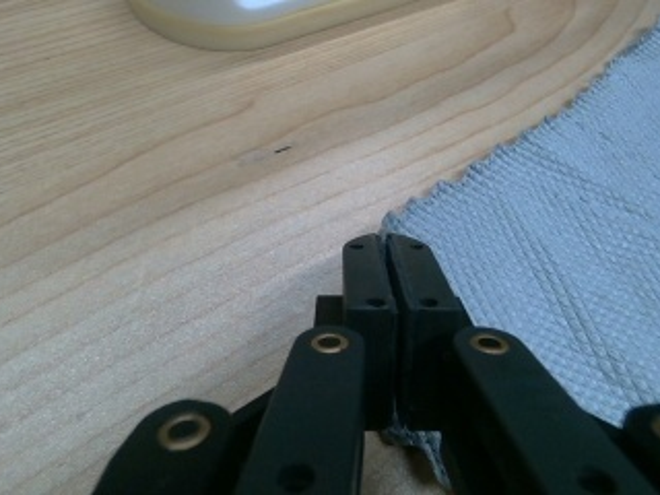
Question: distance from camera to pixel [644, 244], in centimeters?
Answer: Maybe 14.0 centimeters.

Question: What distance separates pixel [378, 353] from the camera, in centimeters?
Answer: Roughly 7.6 centimeters.

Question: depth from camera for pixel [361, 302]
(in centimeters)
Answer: It's about 7.7 centimeters away.

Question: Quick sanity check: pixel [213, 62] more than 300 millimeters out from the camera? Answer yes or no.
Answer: No

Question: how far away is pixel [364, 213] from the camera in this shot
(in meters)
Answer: Estimated at 0.129 meters.

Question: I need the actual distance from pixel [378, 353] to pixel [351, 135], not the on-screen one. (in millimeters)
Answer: Best guess: 87 millimeters.

